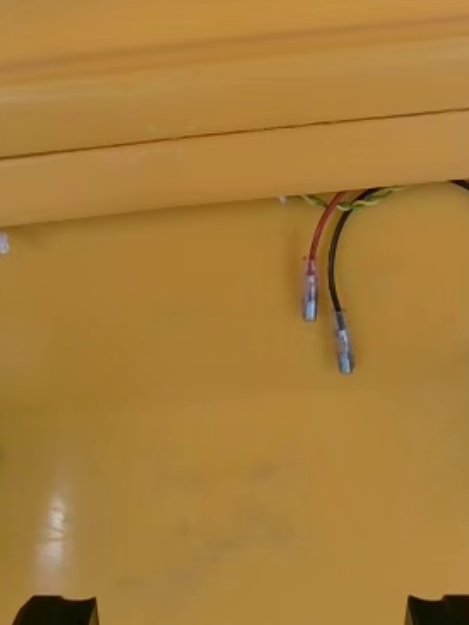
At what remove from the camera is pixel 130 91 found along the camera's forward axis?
0.144 metres

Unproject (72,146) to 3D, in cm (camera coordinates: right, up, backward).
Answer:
(-3.5, 3.7, -14.8)

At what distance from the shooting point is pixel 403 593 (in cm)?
27.3

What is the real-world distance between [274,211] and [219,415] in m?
0.077

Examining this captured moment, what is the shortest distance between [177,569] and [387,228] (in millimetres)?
156

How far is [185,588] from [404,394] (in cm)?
11.8

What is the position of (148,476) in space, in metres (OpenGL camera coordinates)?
(-0.032, -0.061, -0.255)

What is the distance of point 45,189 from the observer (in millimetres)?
151

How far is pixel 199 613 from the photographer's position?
27.8 cm

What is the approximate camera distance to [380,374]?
0.781ft

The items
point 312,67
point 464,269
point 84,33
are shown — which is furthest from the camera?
point 464,269

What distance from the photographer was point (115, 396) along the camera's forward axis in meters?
0.243

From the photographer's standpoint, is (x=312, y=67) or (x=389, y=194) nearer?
(x=312, y=67)

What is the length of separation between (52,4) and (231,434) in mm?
153

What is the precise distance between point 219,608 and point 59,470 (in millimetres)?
89

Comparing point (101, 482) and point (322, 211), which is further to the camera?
point (101, 482)

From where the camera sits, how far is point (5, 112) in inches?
5.74

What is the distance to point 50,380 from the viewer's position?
24.1 cm

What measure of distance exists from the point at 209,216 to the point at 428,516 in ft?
0.469

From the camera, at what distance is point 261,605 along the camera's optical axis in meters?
0.276

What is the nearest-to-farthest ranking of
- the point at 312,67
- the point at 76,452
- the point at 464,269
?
the point at 312,67 → the point at 464,269 → the point at 76,452

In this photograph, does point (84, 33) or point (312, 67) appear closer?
point (312, 67)

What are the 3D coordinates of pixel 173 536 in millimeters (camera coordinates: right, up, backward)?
(-23, -86, -265)
